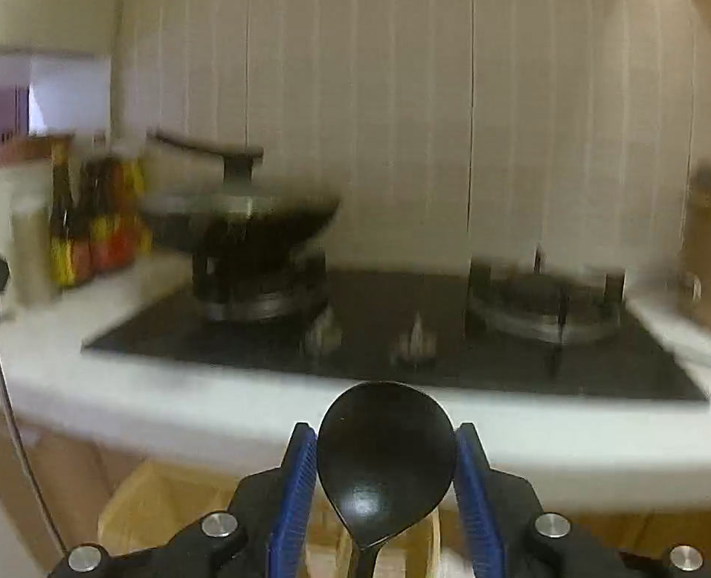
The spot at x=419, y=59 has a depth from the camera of 0.78 m.
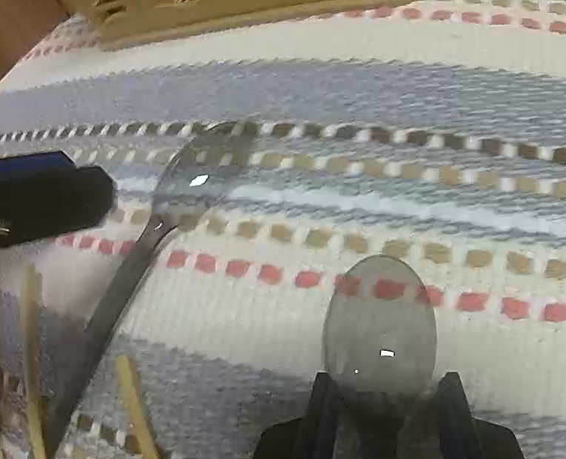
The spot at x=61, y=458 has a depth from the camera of 0.15 m.
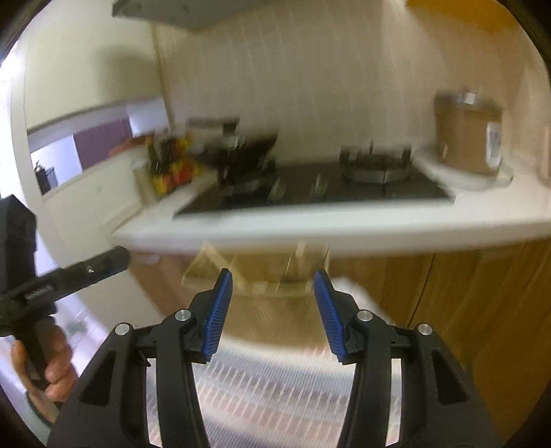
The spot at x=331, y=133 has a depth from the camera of 0.80 m.
